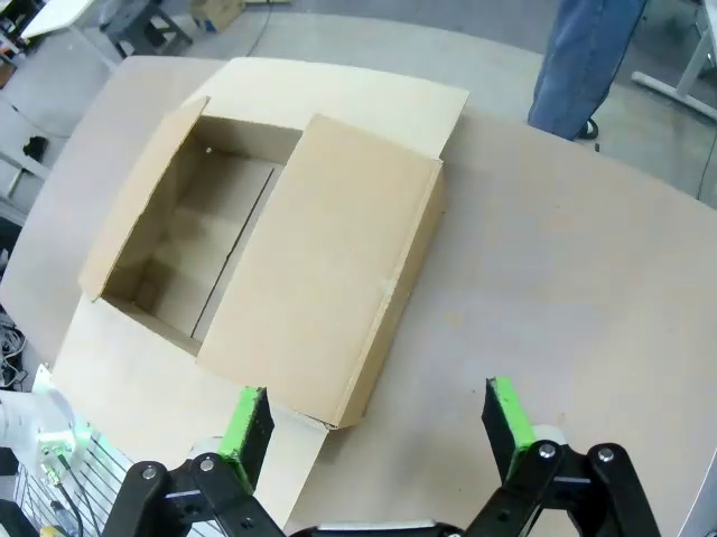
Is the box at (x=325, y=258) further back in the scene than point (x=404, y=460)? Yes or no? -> no
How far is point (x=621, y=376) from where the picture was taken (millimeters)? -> Point (x=621, y=376) sits about 350 mm away.
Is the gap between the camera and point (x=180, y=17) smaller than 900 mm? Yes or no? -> no
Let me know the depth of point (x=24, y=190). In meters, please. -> About 2.026 m.
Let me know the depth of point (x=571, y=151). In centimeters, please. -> Estimated at 42.4 cm.
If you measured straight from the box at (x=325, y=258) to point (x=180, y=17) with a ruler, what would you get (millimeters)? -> 2664 mm or so.
